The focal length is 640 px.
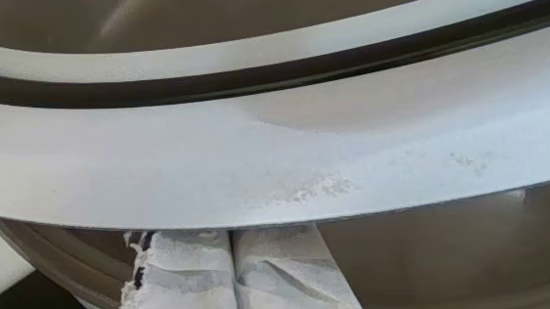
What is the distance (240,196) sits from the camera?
0.313ft

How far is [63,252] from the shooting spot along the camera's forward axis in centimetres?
15.1

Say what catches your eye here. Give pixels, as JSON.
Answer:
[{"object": "lid", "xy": [322, 141]}]

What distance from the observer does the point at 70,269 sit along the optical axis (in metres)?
0.151

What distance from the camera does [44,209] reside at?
4.11 inches
